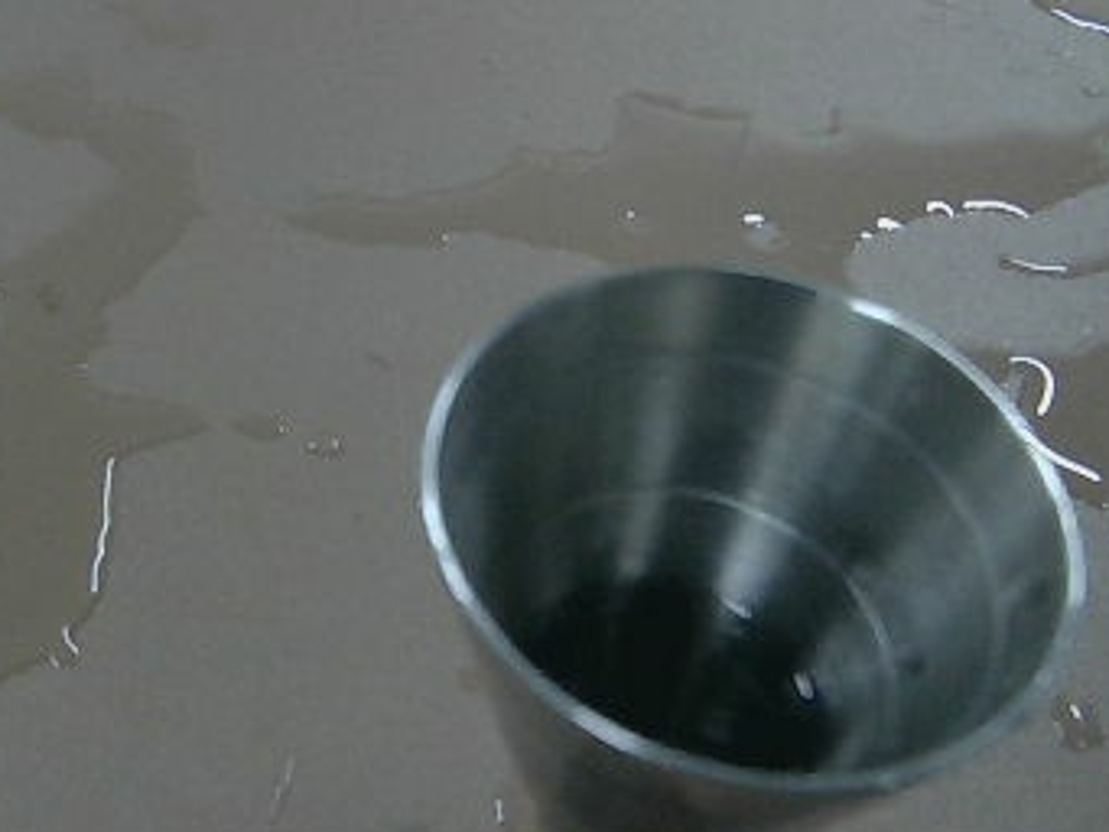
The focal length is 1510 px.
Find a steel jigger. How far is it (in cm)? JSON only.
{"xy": [752, 563], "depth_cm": 13.7}
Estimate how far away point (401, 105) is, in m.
0.326
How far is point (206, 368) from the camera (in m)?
0.269
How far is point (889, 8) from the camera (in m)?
0.367
